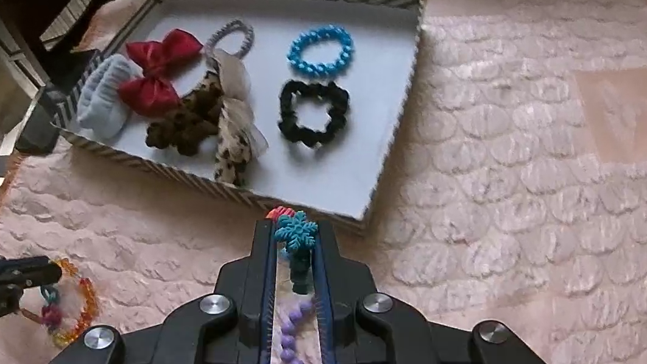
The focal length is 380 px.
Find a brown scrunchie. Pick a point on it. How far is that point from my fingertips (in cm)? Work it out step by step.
Where the fingertips would meet: at (289, 236), depth ≈ 12.9 cm
Brown scrunchie: at (189, 124), depth ≈ 30.7 cm
Ahead = object depth - fingertip depth = 30.7 - 12.9 = 17.8 cm
Right of the fingertips ≈ -8.2 cm
Down from the fingertips ≈ -4.4 cm
Distance = √(ahead² + right² + down²) = √(17.8² + (-8.2)² + (-4.4)²) = 20.1 cm
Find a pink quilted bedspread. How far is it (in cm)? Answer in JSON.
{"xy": [561, 188], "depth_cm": 21.9}
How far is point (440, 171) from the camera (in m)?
0.253
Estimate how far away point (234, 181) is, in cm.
27.3
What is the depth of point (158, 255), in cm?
26.5
